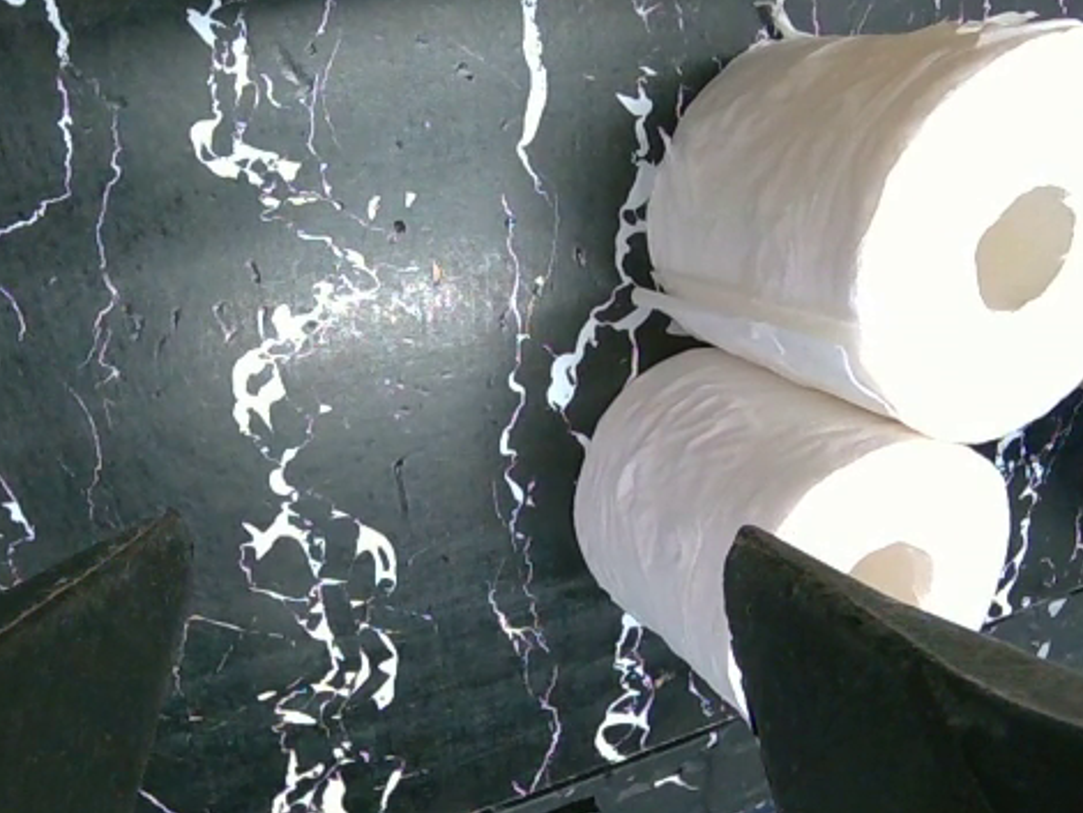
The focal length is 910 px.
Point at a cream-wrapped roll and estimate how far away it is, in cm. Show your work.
Position in the image: (918, 219)
Opposite edges: (836, 395), (986, 23)
Size in the image = sqrt((986 - 836)^2 + (395 - 23)^2) = 401 px
Real size: about 9.9 cm
Distance from the camera = focal length * real size / size in the image = 910 * 9.9 / 401 = 22.5 cm
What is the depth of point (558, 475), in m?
0.33
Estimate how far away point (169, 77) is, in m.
0.24
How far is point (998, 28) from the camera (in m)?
0.22
